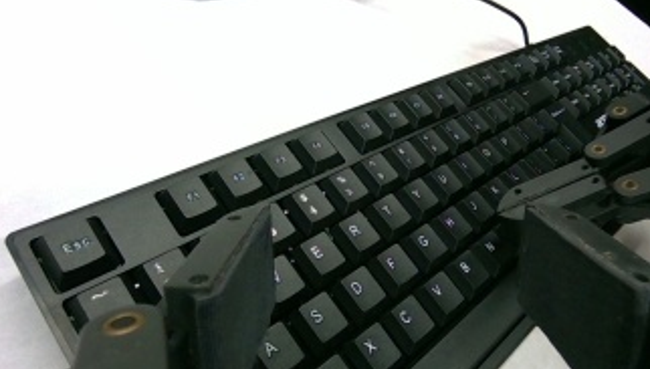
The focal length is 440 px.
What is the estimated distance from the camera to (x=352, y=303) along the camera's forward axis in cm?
15.3

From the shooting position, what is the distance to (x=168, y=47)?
22.8cm

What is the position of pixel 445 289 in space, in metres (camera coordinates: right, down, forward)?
(0.047, 0.041, 0.167)

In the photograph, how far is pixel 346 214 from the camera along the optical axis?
176 mm

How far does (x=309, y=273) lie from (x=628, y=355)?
10.7 cm

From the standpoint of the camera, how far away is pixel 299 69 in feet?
0.815

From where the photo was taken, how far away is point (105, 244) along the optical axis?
0.145 metres

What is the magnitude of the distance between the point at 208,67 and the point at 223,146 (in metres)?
0.051

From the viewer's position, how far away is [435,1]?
0.343 meters

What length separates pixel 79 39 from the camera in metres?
0.215

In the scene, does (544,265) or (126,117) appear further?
(126,117)

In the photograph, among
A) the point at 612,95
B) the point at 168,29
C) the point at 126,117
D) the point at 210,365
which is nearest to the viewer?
the point at 210,365

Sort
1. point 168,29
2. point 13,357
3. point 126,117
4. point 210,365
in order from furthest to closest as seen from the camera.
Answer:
1. point 168,29
2. point 126,117
3. point 13,357
4. point 210,365

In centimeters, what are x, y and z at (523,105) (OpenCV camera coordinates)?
(12.0, -4.8, 25.8)

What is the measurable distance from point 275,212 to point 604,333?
0.116 meters

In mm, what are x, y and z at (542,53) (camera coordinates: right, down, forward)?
(154, -93, 301)

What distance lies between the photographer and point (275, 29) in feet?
0.863

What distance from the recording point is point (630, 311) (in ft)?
0.206

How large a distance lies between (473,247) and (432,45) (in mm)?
174

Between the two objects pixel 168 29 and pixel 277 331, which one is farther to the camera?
pixel 168 29

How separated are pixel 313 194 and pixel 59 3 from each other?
161 millimetres

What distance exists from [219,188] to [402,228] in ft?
0.243

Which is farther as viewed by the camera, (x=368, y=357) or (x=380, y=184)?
(x=380, y=184)
